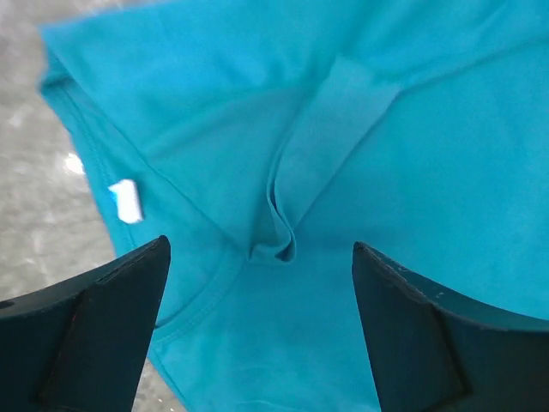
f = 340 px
How wide must the gripper open to fit around the white label at x=126, y=202? Roughly is fine. Spell it out.

Fifteen millimetres.

Say the depth of the t-shirt at x=429, y=172. Roughly is fine. Spell it out.

Two hundred thirty-six millimetres.

What's the physical length of the white label at x=126, y=202? Roughly is fine. Spell it out.

Twenty-eight millimetres.

